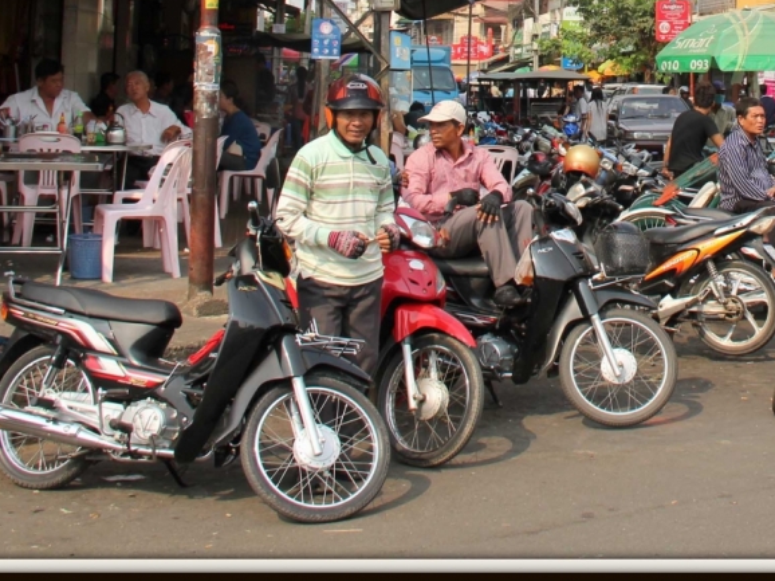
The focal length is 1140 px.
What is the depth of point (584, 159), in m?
7.527
